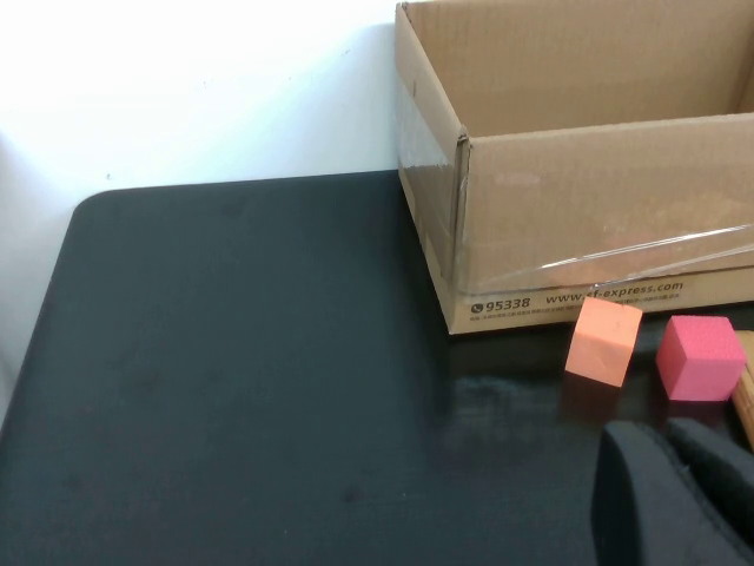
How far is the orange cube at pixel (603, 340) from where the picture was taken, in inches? 16.8in
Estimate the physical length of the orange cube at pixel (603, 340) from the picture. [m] 0.050m
